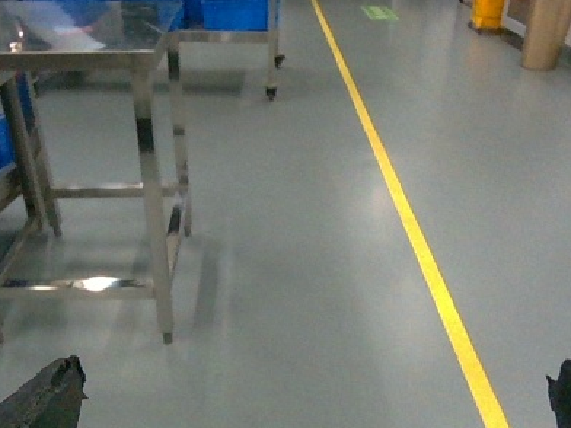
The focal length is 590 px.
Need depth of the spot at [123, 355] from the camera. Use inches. 59.5 in
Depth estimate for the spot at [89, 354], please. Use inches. 59.6 in
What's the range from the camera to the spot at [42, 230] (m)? 2.051 m
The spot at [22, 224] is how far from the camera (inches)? 83.1 in
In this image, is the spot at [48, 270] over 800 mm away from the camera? yes
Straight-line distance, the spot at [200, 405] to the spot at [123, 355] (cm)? 27.9 cm
